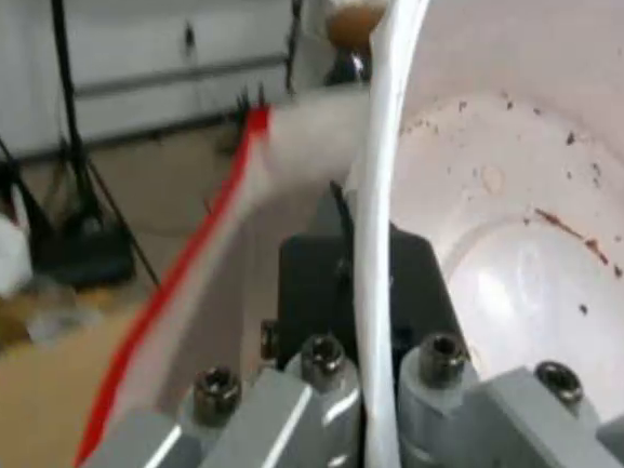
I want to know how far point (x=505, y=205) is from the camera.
Point (x=505, y=205) sits 227 mm from the camera.
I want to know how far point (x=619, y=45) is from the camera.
Point (x=619, y=45) sits 226 mm from the camera.
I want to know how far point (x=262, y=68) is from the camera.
Point (x=262, y=68) sits 3105 mm from the camera.
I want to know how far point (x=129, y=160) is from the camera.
Point (x=129, y=160) sits 2765 mm from the camera.
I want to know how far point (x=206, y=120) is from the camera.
Point (x=206, y=120) sits 3024 mm from the camera.
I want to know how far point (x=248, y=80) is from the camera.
Point (x=248, y=80) sits 3086 mm from the camera.
